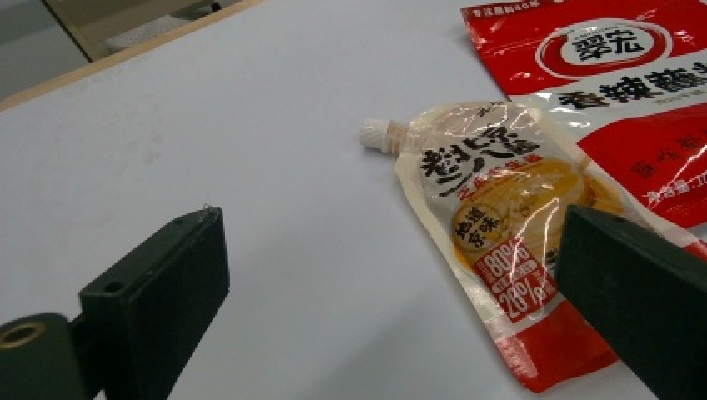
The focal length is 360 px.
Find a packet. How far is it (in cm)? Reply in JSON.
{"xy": [492, 177], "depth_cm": 17.9}
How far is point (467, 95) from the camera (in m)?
0.249
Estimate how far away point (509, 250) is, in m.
0.155
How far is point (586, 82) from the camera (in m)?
0.231
